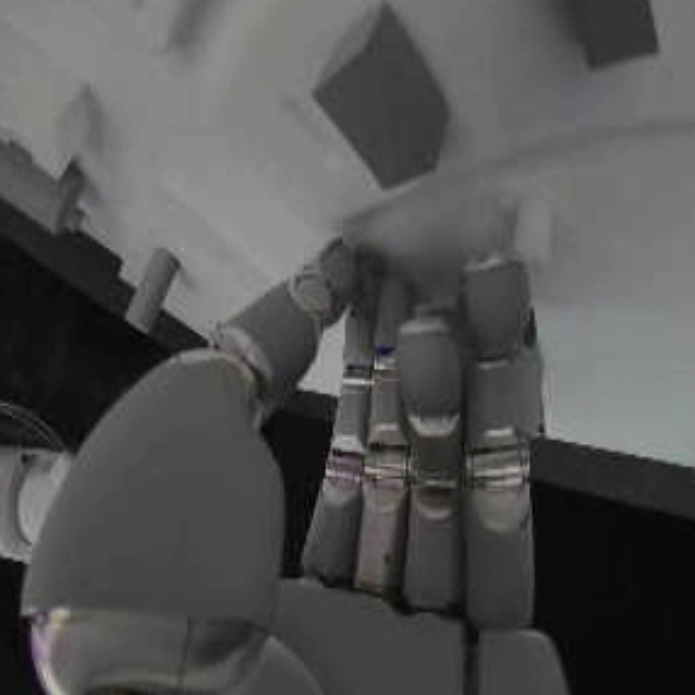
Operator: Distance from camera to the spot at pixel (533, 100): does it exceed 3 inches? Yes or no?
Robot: no
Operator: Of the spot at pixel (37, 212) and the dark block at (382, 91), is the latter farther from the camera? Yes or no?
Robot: no
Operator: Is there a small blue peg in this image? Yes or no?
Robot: no
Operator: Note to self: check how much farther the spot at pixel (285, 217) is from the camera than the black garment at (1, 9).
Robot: I can't spot any black garment.
